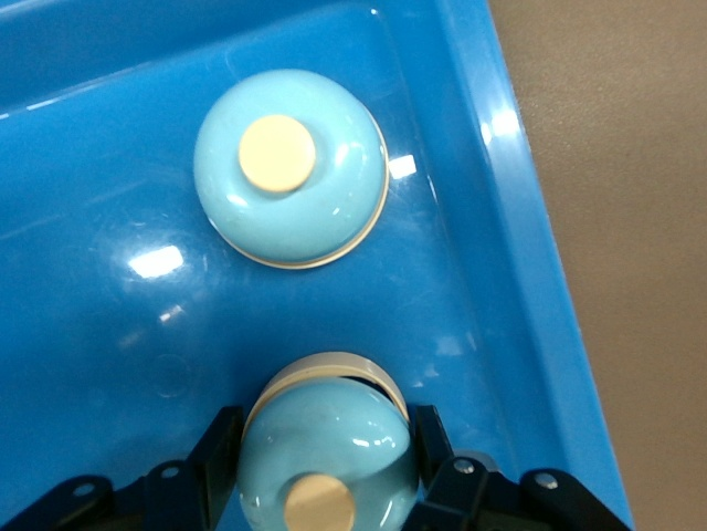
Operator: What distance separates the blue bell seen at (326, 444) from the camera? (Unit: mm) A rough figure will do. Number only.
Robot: 122
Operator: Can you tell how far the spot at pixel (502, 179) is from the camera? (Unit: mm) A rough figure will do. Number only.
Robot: 123
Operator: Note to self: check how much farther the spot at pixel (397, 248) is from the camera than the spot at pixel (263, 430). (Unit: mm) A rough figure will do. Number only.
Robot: 26
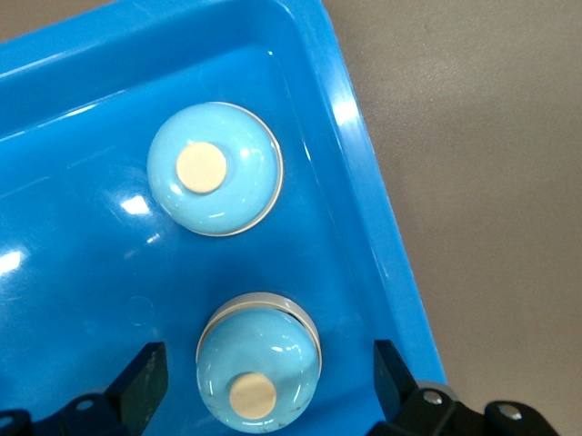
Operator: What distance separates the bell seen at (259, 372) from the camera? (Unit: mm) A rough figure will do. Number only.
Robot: 150
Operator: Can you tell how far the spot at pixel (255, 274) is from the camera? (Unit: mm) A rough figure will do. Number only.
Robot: 186
